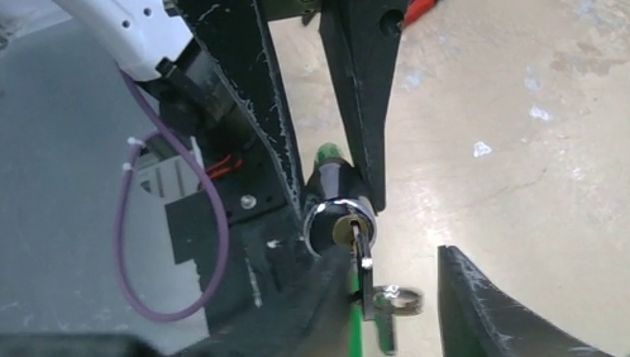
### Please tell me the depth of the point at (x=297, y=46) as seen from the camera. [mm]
626 mm

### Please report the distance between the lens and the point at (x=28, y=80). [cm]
69.3 cm

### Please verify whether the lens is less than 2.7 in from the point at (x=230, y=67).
nope

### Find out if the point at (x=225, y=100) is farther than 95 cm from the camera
nope

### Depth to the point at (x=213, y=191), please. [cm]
54.3 cm

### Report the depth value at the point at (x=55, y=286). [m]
0.558 m

